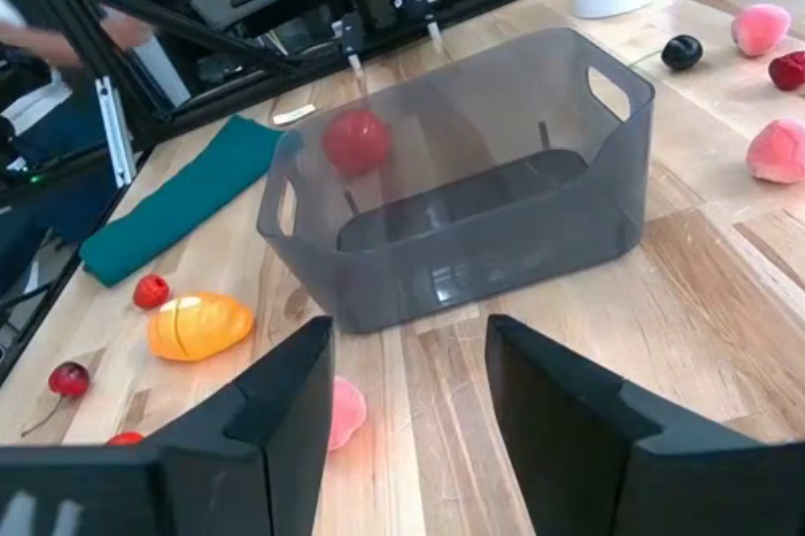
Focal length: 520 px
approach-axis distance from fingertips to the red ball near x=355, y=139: 28.1 cm
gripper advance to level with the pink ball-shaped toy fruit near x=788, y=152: 16.4 cm
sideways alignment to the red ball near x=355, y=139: left 2.0 cm
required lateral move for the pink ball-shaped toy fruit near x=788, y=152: right
